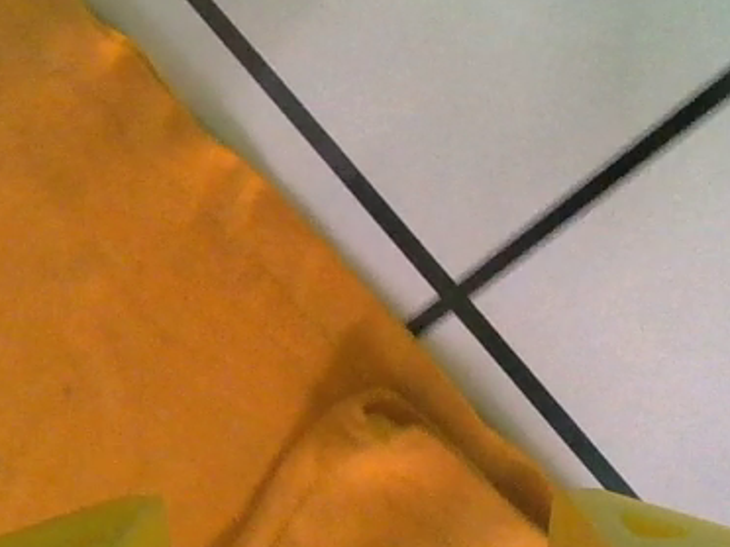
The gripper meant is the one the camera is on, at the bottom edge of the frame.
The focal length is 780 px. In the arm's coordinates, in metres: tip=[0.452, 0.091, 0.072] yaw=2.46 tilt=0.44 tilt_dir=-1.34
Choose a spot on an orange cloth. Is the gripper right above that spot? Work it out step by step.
Orange cloth: at (12, 302)
Where the gripper would land: (457, 377)
Gap right in the image: about -0.102 m
Gap up in the image: about 0.007 m
Image right, in the arm's axes = (cos(yaw), sin(yaw)) = (cos(2.46), sin(2.46)) = (-0.777, 0.630)
Image up, in the arm's axes = (-sin(yaw), cos(yaw)) = (-0.630, -0.777)
Move = gap right * image right + gap up * image up = -0.102 * (-0.777, 0.630) + 0.007 * (-0.630, -0.777) = (0.075, -0.070) m
Goal = tip + move = (0.452, 0.091) + (0.075, -0.070) = (0.527, 0.021) m
Length of the move = sqrt(0.075^2 + (-0.070)^2) = 0.103 m
Lined up (within 0.02 m)? 0.103 >= 0.02, so no
